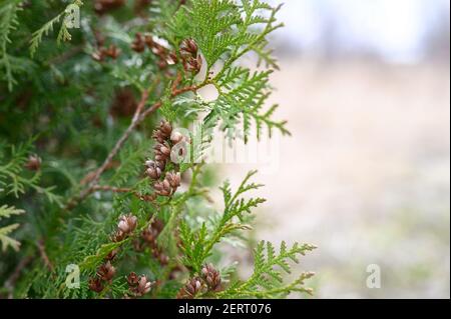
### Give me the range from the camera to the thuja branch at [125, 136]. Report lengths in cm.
Approximately 45.9 centimeters.

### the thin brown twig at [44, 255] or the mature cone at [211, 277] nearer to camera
The mature cone, by the look of it.

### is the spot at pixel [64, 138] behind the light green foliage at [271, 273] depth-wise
Yes

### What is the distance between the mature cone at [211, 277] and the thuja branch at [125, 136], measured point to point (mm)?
approx 99 millimeters

